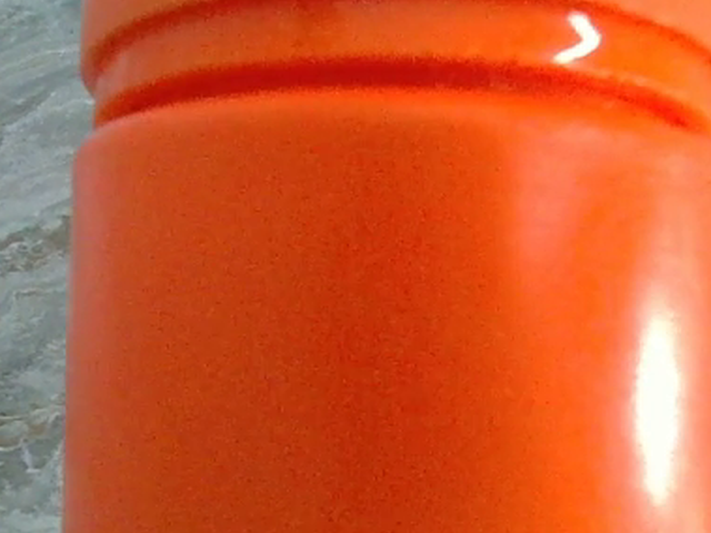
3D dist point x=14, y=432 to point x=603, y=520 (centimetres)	26.6
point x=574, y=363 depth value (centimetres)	4.7
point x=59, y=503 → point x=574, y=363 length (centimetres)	24.6
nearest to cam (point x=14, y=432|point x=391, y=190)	point x=391, y=190
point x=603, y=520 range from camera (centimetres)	4.8
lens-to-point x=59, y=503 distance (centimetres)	24.9
